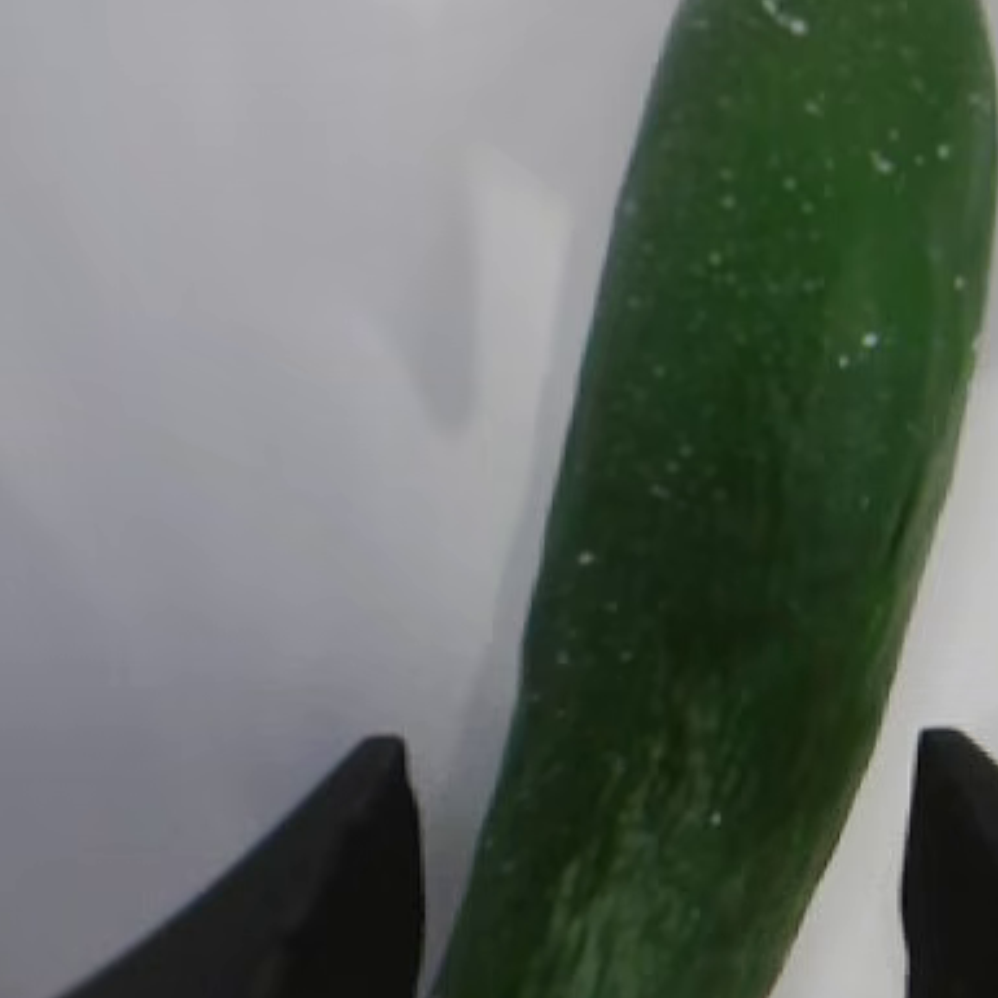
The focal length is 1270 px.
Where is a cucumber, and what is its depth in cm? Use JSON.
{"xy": [753, 478], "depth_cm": 13.2}
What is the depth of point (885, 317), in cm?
13.0
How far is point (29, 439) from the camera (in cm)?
19.3
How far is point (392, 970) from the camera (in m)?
0.109
